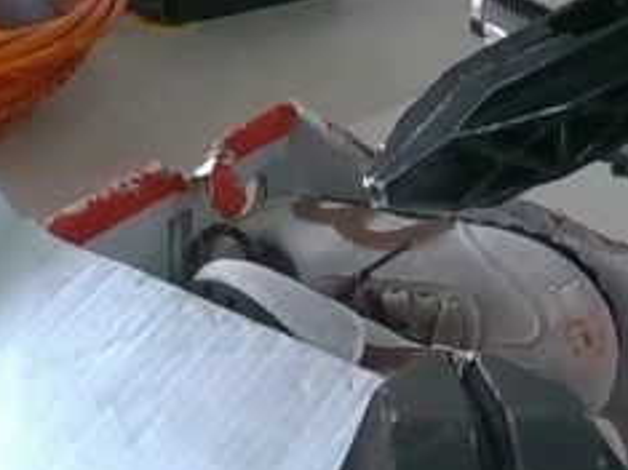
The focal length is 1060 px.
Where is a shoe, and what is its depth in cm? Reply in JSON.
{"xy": [455, 284], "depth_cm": 34.4}
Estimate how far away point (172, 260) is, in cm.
35.6
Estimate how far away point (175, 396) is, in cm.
27.1
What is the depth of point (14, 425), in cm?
26.4
